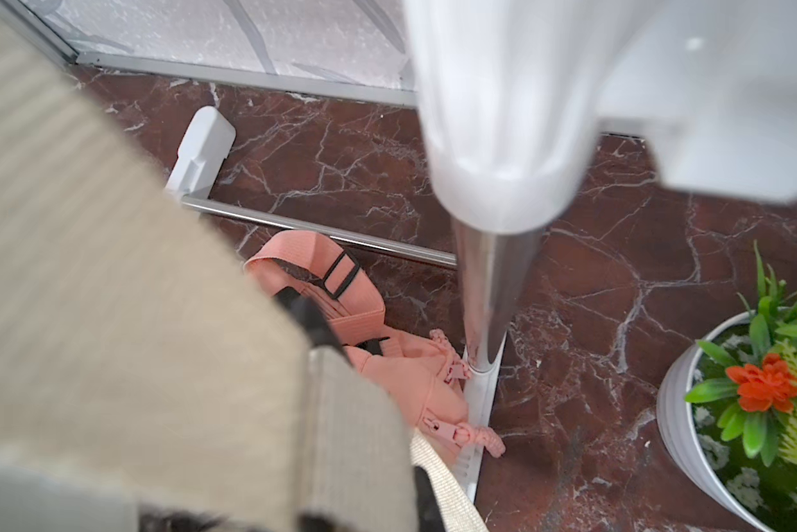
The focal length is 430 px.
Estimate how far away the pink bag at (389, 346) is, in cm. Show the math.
Actual size: about 28.8 cm
Edges: (273, 236), (502, 452)
Size in pixels = sqrt((502 - 273)^2 + (452 - 236)^2) = 315 px
Distance from the camera = focal length * actual size / size in pixels = 430 * 28.8 / 315 = 39.3 cm
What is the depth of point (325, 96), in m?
0.563
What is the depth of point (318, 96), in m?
0.565
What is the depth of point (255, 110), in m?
0.577
